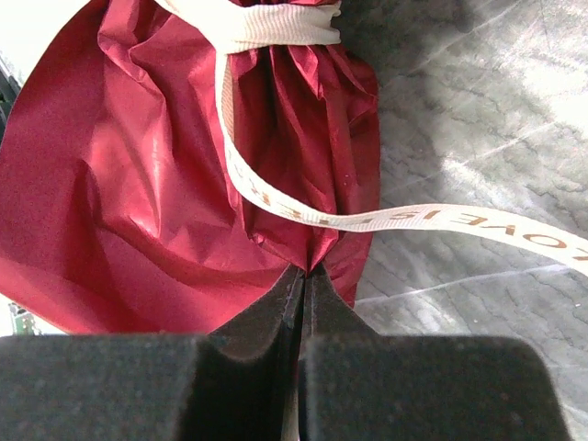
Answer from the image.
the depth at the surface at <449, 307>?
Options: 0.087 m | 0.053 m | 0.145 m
0.145 m
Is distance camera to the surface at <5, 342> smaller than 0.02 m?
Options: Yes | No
No
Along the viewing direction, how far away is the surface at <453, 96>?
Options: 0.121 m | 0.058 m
0.121 m
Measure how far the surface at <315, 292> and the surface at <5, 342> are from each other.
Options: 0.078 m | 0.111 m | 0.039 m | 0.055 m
0.078 m
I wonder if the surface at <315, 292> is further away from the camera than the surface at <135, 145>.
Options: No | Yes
No
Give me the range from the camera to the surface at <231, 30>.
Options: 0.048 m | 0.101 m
0.101 m
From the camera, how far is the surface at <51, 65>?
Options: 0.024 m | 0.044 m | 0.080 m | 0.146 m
0.146 m
